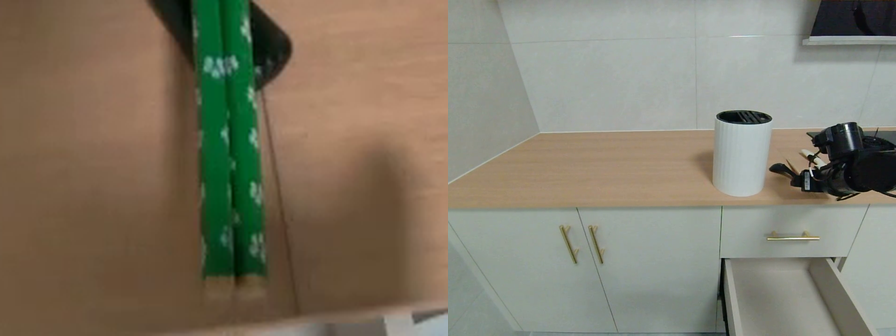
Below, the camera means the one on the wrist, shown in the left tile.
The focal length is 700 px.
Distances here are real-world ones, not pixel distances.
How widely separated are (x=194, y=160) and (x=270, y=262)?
31 millimetres

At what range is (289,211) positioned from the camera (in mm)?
161

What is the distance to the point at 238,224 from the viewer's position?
6.08 inches

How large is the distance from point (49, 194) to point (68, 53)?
0.125 feet

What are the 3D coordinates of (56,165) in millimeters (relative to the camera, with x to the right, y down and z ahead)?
(-40, -1, 163)

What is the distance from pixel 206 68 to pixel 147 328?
6.1cm

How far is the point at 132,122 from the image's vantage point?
6.66 inches

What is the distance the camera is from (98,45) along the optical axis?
0.580 ft

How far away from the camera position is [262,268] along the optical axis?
0.505ft

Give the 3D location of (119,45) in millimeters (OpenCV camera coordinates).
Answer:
(-27, -31, 177)

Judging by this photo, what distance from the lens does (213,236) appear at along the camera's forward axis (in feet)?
0.499

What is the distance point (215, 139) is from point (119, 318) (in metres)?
0.045

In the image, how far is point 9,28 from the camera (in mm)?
177

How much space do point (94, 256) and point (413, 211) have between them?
7.4 cm

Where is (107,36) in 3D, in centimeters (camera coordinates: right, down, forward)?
(-3.0, -3.3, 17.8)

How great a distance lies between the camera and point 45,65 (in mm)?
174

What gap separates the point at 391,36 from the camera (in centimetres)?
18.1

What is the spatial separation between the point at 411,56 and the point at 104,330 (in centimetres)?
10.1
